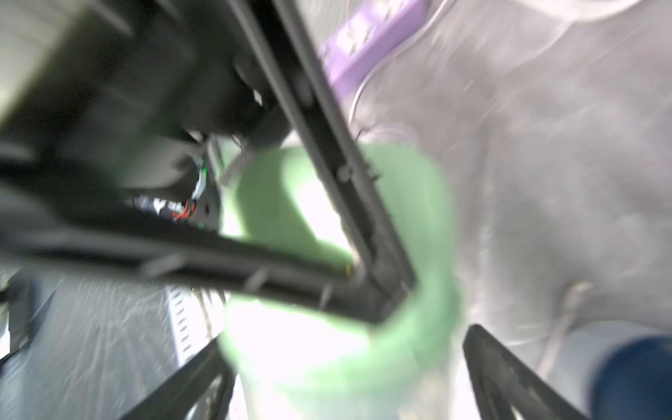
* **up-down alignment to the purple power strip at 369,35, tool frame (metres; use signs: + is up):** 0.13
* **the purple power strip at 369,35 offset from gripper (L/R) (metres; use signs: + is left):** -0.02
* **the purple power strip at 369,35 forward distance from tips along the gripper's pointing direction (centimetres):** 25
